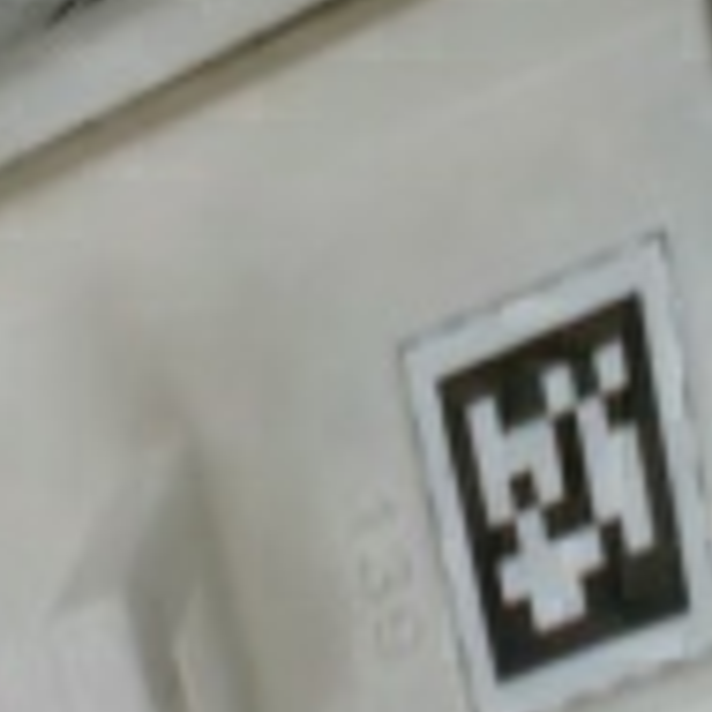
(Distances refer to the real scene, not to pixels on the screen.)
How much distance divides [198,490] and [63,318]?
16mm

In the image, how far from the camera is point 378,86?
0.350 feet

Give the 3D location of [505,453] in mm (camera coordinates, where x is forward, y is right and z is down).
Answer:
(112, 14, 5)

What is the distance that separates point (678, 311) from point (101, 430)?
0.183ft

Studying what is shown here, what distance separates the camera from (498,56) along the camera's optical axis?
0.104 meters

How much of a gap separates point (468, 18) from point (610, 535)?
0.031 m

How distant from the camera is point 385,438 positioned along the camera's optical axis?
114 mm

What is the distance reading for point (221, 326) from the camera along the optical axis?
0.114m

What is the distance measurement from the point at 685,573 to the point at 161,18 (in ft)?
0.186

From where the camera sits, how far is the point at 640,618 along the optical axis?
0.113 m

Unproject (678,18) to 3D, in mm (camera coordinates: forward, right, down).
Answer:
(99, 28, -16)

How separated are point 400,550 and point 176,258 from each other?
26mm

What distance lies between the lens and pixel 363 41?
107 millimetres

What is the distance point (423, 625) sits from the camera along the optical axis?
0.118 meters

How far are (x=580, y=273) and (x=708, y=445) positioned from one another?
0.015 meters

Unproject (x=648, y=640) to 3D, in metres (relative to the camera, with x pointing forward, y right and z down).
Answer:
(0.113, 0.028, 0.016)

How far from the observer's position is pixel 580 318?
0.107 metres

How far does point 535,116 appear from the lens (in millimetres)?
104
